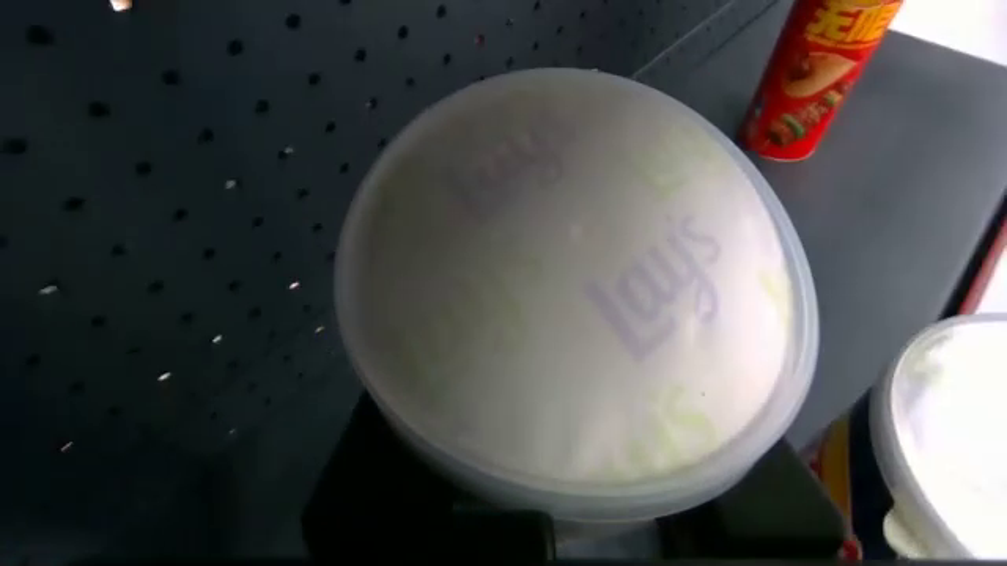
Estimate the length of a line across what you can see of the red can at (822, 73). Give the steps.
True size: about 6.5 cm
Endpoints: (776, 46), (850, 89)
Apparent size = sqrt((850 - 776)^2 + (89 - 46)^2) = 86 px
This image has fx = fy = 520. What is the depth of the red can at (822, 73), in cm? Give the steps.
Distance = focal length * true size / apparent size = 520 * 6.5 / 86 = 39.3 cm
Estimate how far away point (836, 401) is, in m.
0.31
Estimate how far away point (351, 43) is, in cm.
22.8
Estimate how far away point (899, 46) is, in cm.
55.3
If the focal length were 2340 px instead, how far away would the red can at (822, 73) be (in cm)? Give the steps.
Distance = focal length * true size / apparent size = 2340 * 6.5 / 86 = 176.9 cm
